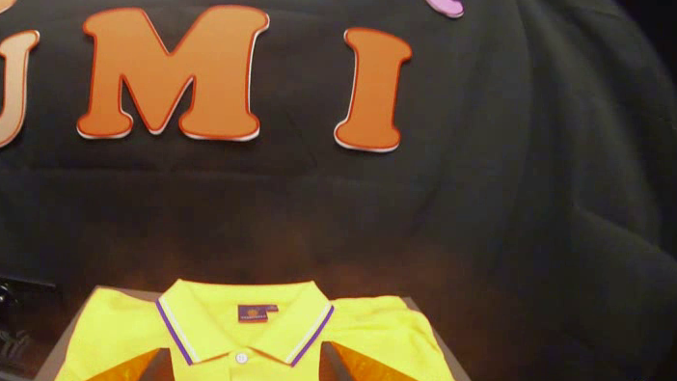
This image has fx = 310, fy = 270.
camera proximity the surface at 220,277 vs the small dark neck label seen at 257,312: the small dark neck label seen at 257,312
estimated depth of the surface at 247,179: 63.0 cm
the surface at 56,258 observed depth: 50.8 cm
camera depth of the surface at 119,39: 43.7 cm
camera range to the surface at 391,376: 10.6 cm
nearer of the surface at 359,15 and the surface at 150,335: the surface at 150,335
